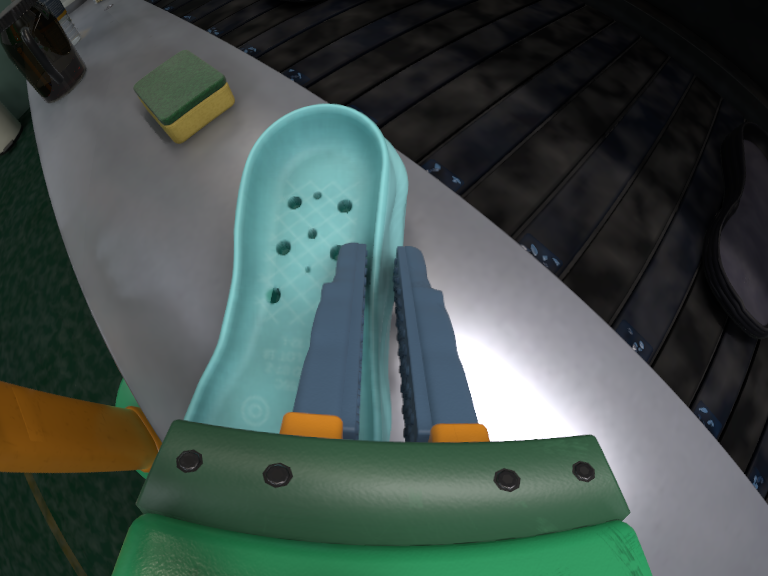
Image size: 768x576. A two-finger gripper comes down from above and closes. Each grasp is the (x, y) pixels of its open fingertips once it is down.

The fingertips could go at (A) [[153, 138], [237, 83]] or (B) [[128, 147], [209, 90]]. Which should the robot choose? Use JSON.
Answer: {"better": "A", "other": "finger_hits_object"}

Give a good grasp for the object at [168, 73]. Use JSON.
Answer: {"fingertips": [[147, 130], [227, 76]]}

